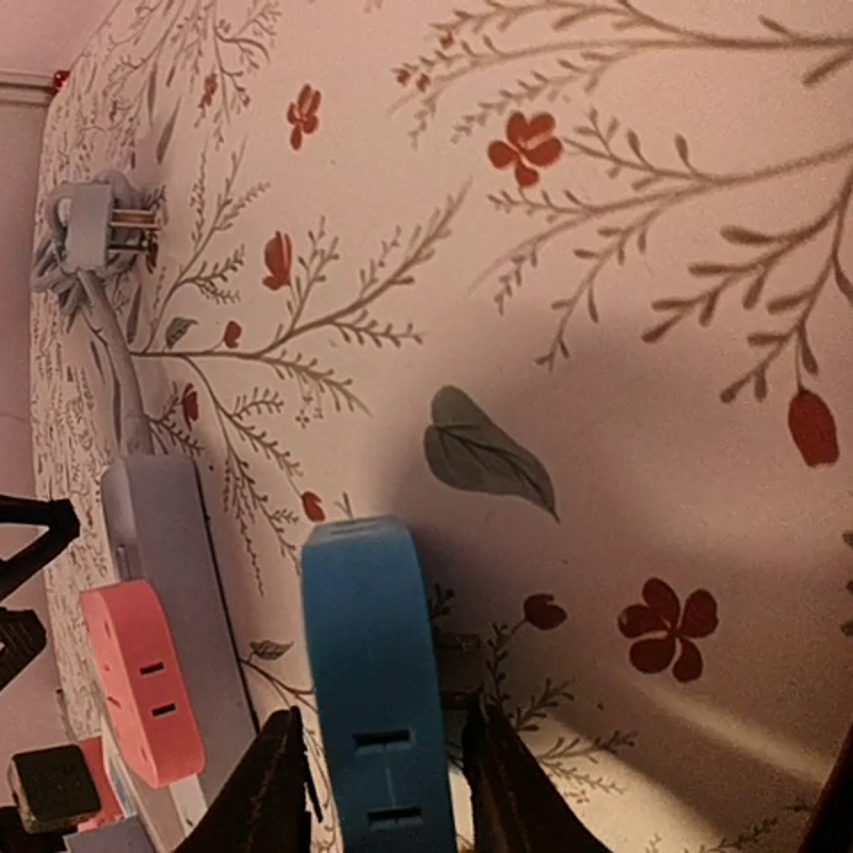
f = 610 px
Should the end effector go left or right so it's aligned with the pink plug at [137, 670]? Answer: left
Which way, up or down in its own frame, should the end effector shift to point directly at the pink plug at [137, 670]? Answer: down
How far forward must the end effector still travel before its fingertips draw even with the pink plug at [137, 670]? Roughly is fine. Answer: 0.05 m
